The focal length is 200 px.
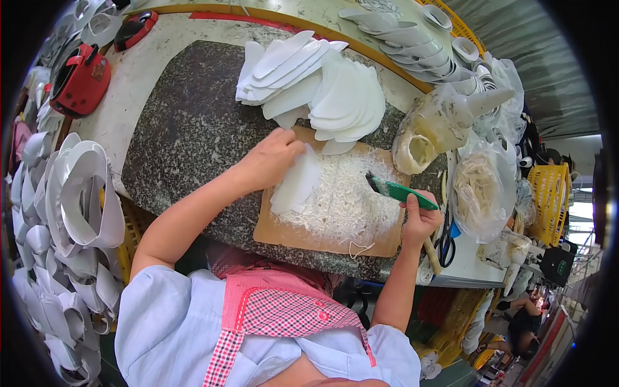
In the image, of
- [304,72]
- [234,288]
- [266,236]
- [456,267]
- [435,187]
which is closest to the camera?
[234,288]

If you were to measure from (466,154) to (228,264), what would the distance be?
2.174ft

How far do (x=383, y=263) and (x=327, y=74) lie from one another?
39.1 cm

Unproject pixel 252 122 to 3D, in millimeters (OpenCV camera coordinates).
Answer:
(-95, -135, 326)

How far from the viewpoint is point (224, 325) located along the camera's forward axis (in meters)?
0.17

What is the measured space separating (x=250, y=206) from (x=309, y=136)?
16.1 cm

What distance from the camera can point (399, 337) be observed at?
0.24 m

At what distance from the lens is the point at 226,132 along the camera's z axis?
319 mm

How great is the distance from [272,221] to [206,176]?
0.14 metres

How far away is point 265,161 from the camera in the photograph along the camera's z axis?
0.26 metres

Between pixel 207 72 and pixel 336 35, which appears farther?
pixel 336 35

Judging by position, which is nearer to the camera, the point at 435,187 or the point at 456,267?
the point at 435,187

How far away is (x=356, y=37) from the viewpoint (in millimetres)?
350

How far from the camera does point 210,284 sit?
228 millimetres

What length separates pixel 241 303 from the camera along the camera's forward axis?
21.0cm

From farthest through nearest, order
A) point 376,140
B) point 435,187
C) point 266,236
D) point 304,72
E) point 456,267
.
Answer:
1. point 456,267
2. point 435,187
3. point 376,140
4. point 266,236
5. point 304,72

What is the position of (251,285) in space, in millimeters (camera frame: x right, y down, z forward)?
(-79, 124, 259)

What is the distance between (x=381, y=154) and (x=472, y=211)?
1.004 ft

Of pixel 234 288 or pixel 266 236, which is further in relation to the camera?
pixel 266 236

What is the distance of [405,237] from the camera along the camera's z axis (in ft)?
0.93

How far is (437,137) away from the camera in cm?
32.0

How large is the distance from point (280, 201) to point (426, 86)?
50.4 centimetres

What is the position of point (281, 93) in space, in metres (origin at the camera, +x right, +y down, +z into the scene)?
(-0.039, -0.171, 0.291)
